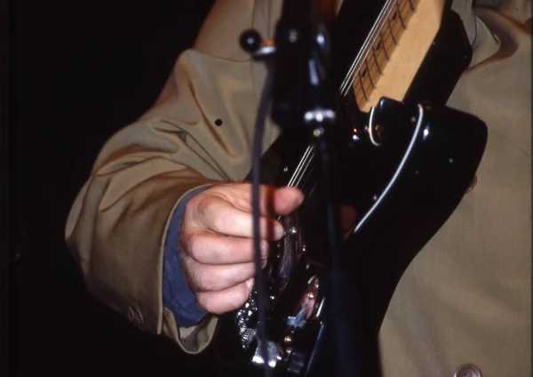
how far away is the blue shirt cuff @ 175,273 from the camera in this shot
[a] 0.42 m
[b] 0.91 m
[c] 0.29 m
[d] 0.62 m
=> [b]
